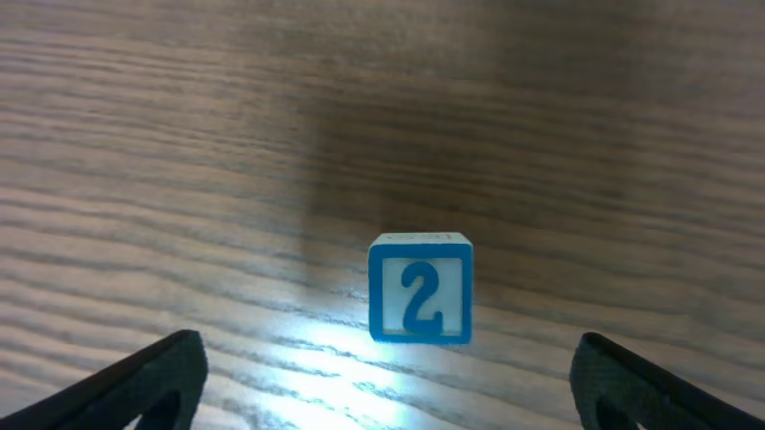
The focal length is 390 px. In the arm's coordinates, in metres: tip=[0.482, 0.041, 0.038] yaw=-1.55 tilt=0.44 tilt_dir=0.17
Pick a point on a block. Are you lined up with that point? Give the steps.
Block: pixel (421, 262)
Going straight down, the gripper lands at: (385, 333)
Offset right in the image ≈ 0.009 m
Offset up in the image ≈ 0.021 m
Image right, in the arm's axes = (cos(yaw), sin(yaw)) = (cos(-1.55), sin(-1.55)) = (0.021, -1.000)
Image up, in the arm's axes = (-sin(yaw), cos(yaw)) = (1.000, 0.021)
Move = offset right · image right + offset up · image up = 0.009 · (0.021, -1.000) + 0.021 · (1.000, 0.021) = (0.021, -0.009) m
New position = tip + move = (0.482, 0.041) + (0.021, -0.009) = (0.503, 0.032) m
Length of the move = √(0.021² + (-0.009)²) = 0.023 m
Lined up (within 0.02 m)? 0.023 ≥ 0.02, so no
